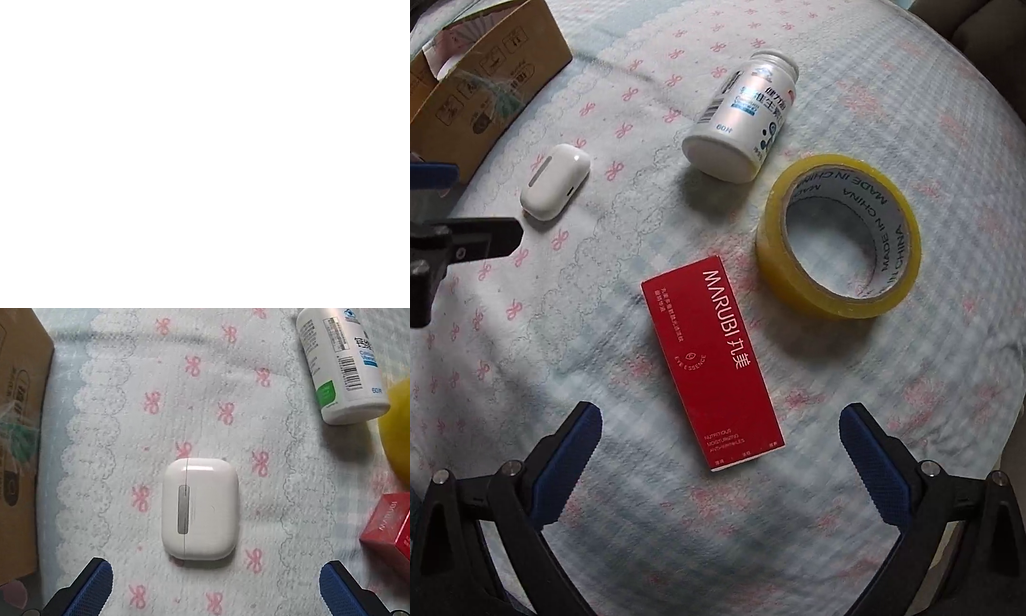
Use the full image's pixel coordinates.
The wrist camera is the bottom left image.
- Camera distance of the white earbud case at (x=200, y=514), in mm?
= 141
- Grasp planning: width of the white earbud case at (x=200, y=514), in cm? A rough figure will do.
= 4
